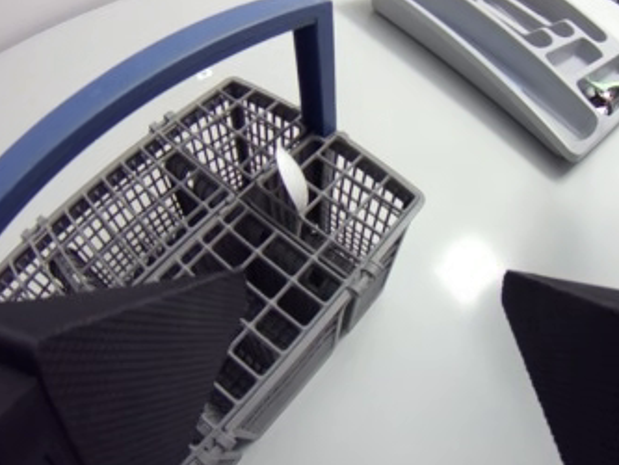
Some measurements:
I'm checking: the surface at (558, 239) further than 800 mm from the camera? nope
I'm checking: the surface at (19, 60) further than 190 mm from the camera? yep
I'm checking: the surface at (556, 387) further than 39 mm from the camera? yep
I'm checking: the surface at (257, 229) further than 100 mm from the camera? yep
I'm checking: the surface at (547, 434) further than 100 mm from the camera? yep
